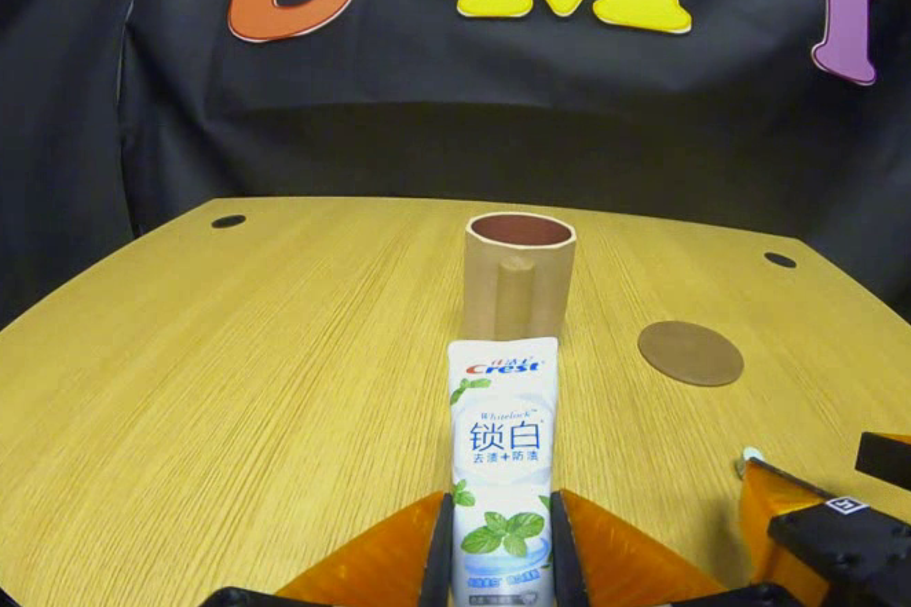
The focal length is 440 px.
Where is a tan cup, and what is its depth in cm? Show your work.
Position in the image: (500, 296)
Edges: (464, 274), (568, 279)
Span in the image = √((568 - 464)² + (279 - 274)²) = 104 px
Actual span ≈ 6.7 cm
Depth = focal length · actual span / span in the image = 440 · 6.7 / 104 = 28.3 cm
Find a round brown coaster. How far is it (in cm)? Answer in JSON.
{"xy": [683, 348], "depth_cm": 33.6}
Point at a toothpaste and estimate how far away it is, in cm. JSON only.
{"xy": [500, 369], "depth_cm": 14.1}
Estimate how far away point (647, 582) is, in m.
0.084
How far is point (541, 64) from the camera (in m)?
0.523
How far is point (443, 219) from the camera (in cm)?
57.3
